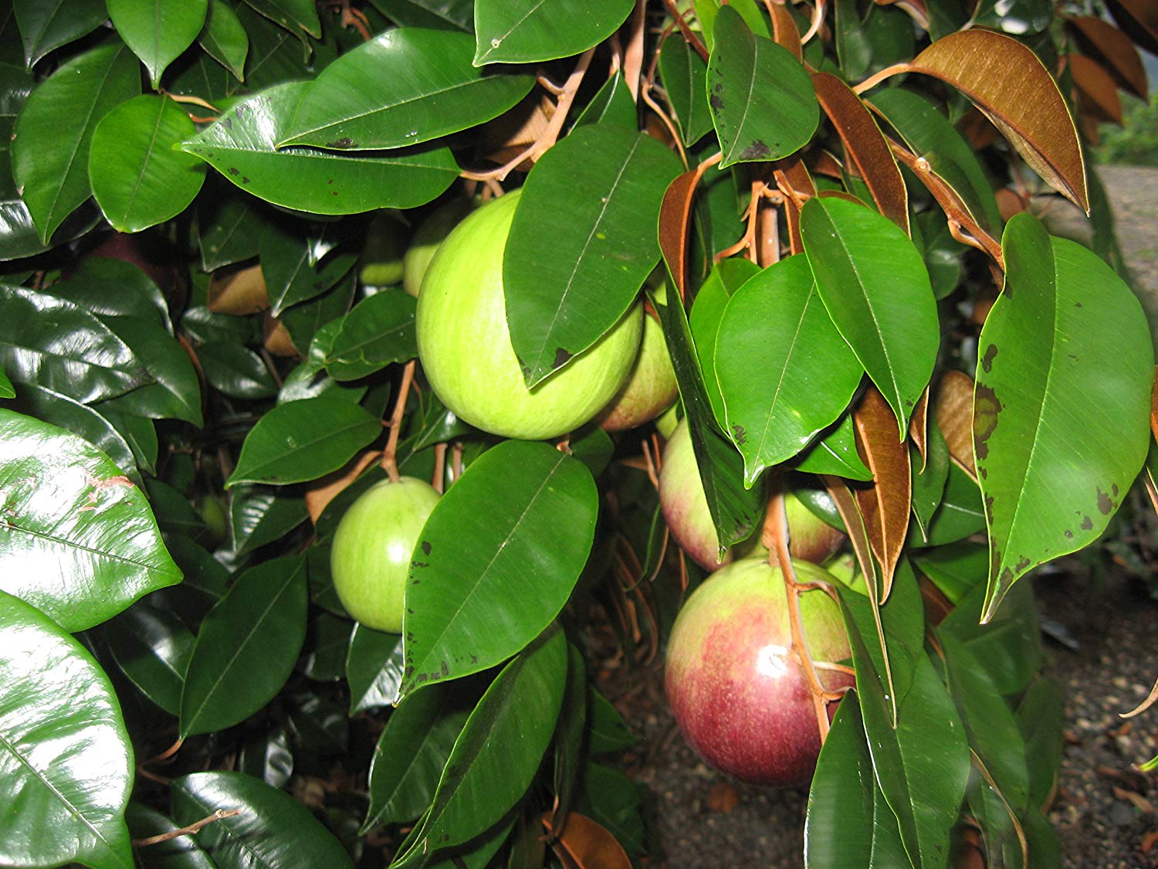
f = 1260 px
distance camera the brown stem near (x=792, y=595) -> around 17.4 in
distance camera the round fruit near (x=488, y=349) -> around 15.8 in
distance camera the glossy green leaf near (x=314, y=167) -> around 15.9 in
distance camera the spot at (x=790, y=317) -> around 14.6 in
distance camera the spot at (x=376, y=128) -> around 15.5 in
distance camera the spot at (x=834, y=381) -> around 14.4 in
